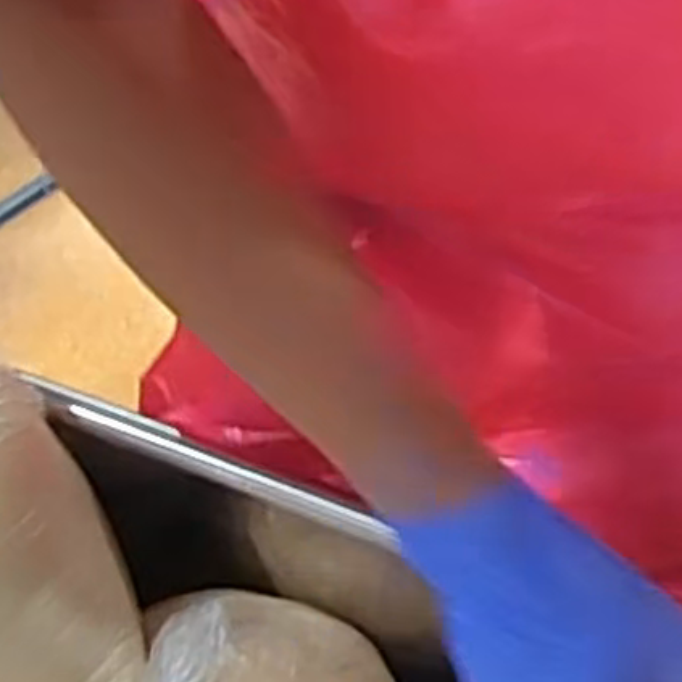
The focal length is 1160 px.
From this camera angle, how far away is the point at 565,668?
0.455 metres

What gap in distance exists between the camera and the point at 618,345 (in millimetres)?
490

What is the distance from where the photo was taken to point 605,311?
0.479 m

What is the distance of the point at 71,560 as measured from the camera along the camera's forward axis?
61.2cm

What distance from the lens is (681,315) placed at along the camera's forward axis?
0.475 meters

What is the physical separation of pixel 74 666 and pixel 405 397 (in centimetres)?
29.1

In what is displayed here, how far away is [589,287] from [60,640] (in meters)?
0.326

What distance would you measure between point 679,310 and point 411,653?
297 mm

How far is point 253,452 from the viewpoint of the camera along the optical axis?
66.4 cm

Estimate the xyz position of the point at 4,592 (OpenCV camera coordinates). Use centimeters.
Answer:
(-17.4, 12.9, 59.0)

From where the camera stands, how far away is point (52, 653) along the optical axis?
0.592 m

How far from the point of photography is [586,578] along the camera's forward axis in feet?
1.449

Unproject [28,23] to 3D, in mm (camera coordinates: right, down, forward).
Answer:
(-95, -97, 347)

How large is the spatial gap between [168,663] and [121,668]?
2.5 cm

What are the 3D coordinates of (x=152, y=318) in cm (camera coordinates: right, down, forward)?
(-29.4, -3.5, 179.0)

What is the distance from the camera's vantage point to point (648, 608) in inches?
17.42

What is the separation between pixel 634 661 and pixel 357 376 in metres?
0.160

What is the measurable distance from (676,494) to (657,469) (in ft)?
0.061
